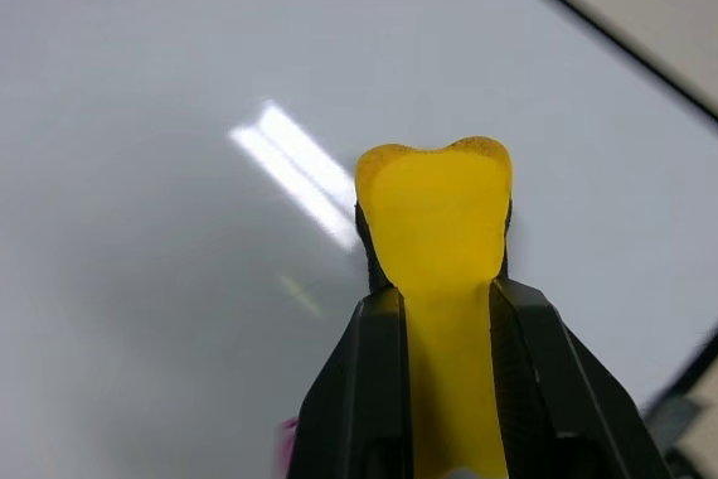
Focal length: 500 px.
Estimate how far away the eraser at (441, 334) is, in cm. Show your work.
Real size ≈ 6.7 cm
Endpoints: (432, 149), (448, 472)
Size in pixels = √((448 - 432)² + (472 - 149)²) = 323 px
Depth = focal length × real size / size in pixels = 500 × 6.7 / 323 = 10.4 cm
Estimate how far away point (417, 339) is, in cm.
9.9
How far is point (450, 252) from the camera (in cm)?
10.4
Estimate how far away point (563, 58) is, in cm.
13.3
